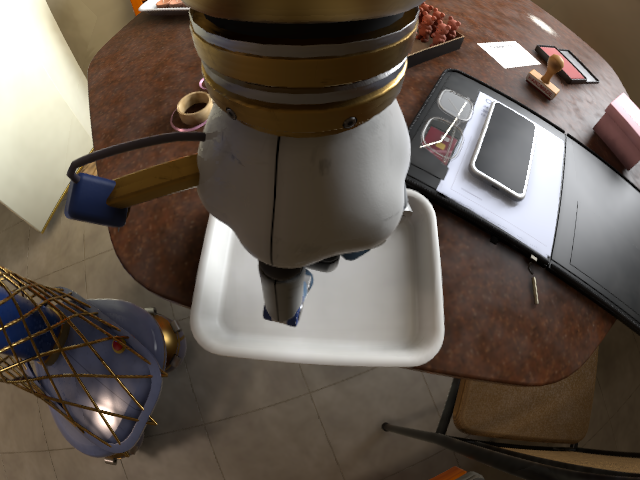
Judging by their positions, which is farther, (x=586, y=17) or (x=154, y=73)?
(x=586, y=17)

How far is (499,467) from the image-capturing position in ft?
0.98

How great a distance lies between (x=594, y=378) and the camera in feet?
1.72

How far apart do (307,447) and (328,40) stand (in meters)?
1.07

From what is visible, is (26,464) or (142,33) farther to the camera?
(26,464)

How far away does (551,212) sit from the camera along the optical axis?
32.5 centimetres

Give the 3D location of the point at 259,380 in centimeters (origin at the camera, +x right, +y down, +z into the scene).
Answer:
(-19.1, 44.3, 96.3)

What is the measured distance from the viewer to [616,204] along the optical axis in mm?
339

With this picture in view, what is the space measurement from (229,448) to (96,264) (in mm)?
854

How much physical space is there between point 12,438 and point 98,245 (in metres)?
0.97

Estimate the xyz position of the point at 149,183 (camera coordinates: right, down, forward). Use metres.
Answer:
(-0.064, -0.021, 0.111)

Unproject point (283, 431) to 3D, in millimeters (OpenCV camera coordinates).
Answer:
(-113, 593, 898)

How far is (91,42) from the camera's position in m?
1.26

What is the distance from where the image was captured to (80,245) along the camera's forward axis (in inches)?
44.44

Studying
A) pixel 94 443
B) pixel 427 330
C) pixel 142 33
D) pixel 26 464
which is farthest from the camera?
pixel 26 464

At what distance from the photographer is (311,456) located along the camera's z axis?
2.843 feet

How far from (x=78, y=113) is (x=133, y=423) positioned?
133.6 centimetres

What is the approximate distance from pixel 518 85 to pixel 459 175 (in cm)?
27.5

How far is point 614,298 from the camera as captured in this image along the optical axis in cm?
28.1

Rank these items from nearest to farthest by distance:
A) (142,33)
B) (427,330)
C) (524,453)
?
(427,330) → (524,453) → (142,33)

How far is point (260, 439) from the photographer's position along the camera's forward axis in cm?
88.4

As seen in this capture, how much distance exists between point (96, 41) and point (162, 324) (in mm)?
1578

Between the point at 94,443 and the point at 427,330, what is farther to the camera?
the point at 94,443
